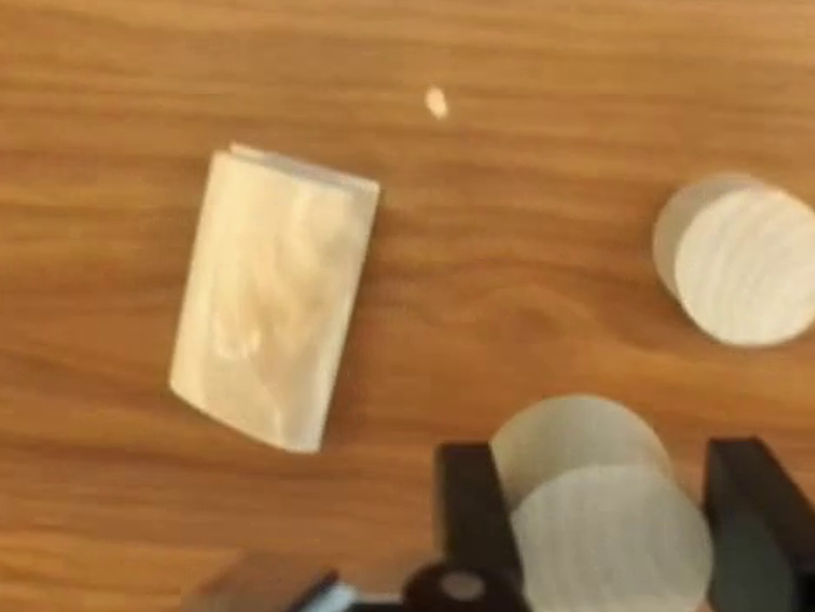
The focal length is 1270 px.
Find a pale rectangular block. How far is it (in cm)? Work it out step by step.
Pixel: (284, 235)
Opposite edges: (236, 428), (300, 161)
Size in the image = √((300 − 236)² + (428 − 161)²) = 275 px
True size ≈ 5.2 cm
Depth = focal length × true size / size in the image = 1270 × 5.2 / 275 = 24.0 cm
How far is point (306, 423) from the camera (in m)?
0.250
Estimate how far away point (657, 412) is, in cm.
27.4
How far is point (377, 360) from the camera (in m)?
0.274
